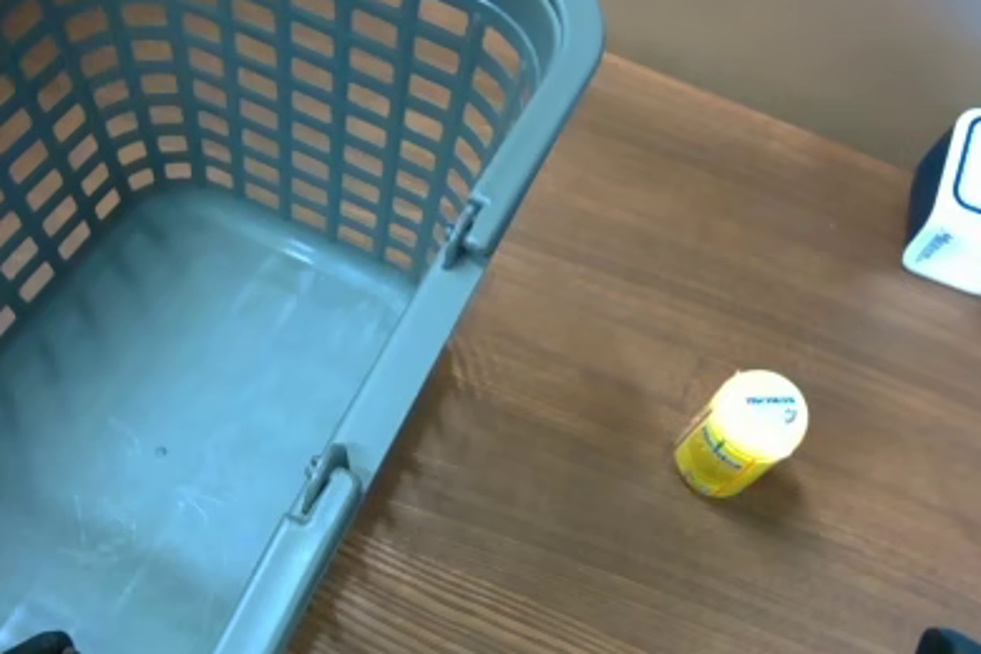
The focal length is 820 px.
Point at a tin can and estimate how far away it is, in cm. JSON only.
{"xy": [745, 431], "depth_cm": 48.6}
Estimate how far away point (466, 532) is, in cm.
52.1
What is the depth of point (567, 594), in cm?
51.3
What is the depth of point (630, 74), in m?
0.743
